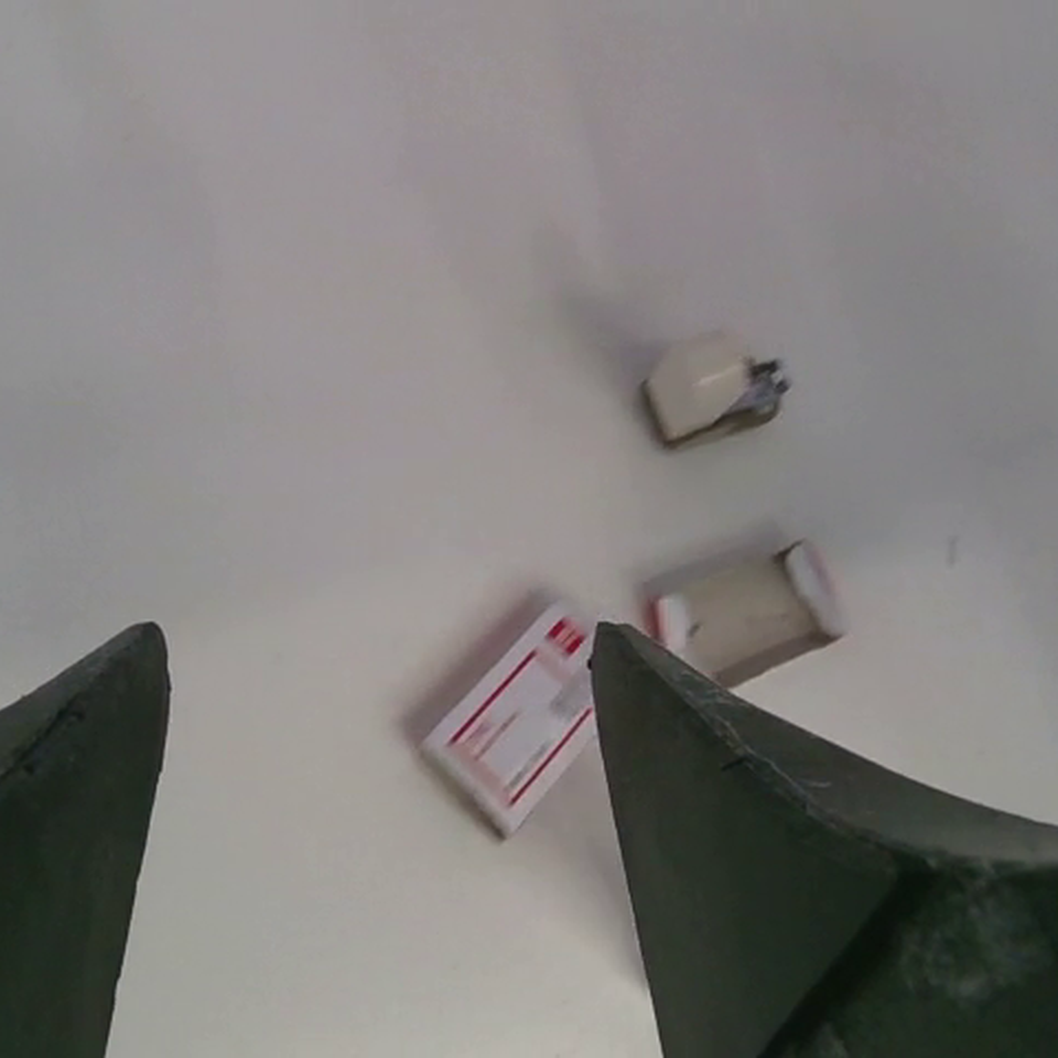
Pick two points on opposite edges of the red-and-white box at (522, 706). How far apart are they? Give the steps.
Physical size: about 3.6 cm
Edge pixels: (487, 673), (576, 755)
Apparent size = sqrt((576 - 487)^2 + (755 - 673)^2) = 121 px
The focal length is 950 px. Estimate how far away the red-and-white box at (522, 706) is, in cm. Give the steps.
Distance = focal length * physical size / apparent size = 950 * 3.6 / 121 = 28.3 cm
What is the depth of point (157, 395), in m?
0.29
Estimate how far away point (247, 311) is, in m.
0.30
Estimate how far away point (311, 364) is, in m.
0.31
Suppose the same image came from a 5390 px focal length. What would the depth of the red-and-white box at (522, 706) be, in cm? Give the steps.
Distance = focal length * physical size / apparent size = 5390 * 3.6 / 121 = 160.4 cm
